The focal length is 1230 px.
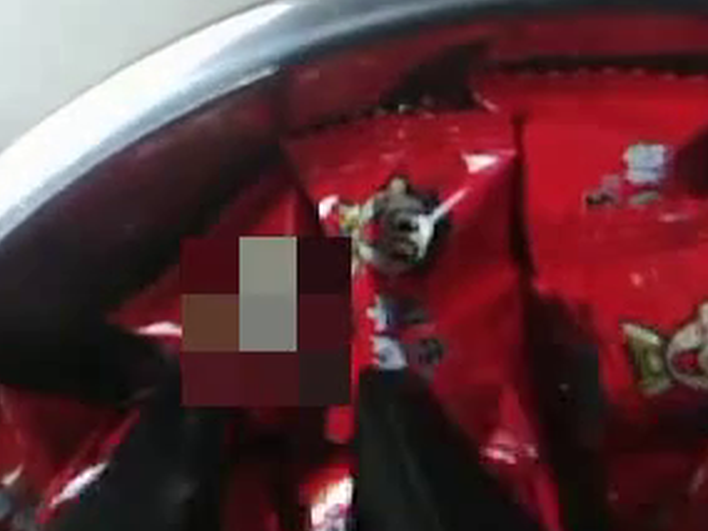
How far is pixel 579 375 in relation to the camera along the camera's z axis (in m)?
0.138

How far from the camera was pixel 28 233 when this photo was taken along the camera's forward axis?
0.141m

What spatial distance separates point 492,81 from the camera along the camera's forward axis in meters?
0.134

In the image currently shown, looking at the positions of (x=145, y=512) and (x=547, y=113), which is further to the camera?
(x=547, y=113)

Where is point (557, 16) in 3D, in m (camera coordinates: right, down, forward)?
(0.020, -0.025, 0.122)

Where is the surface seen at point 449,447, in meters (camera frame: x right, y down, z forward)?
(0.008, 0.014, 0.102)

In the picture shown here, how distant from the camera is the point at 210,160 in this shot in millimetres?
143

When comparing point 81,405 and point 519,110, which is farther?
point 81,405

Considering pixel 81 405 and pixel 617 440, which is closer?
pixel 617 440

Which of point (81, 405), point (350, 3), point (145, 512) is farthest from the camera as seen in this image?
point (81, 405)

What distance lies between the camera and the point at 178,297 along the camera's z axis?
0.496 ft

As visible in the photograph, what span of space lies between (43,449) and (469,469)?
0.248 feet

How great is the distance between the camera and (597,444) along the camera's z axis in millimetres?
140

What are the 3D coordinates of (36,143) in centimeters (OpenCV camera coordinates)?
(-3.6, -1.4, 13.8)

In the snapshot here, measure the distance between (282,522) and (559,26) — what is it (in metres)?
0.072

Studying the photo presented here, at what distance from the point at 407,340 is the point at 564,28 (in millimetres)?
37

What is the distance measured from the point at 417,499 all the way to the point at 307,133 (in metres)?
0.056

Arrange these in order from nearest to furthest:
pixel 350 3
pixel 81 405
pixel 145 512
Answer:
pixel 145 512
pixel 350 3
pixel 81 405

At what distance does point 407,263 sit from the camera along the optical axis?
0.133 m

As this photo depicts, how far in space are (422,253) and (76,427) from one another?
0.055m

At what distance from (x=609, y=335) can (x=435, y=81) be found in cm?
3.3

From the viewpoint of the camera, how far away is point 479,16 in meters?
0.123

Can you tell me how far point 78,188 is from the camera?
5.42 inches
